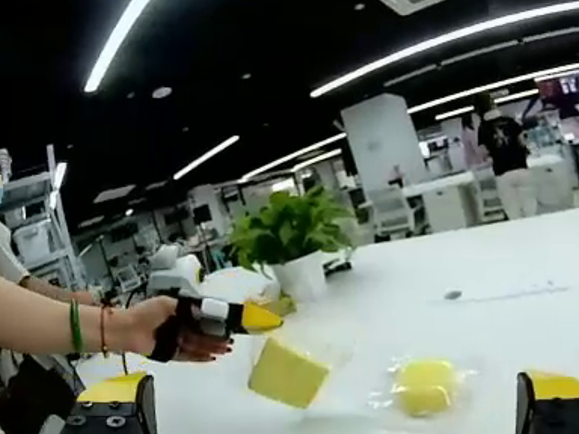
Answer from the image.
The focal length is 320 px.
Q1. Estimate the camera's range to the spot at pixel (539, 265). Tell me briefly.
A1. 0.53 m from the camera.

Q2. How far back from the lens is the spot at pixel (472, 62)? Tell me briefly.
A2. About 4.55 m from the camera.

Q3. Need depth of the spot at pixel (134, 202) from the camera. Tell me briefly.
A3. 5.79 m from the camera.

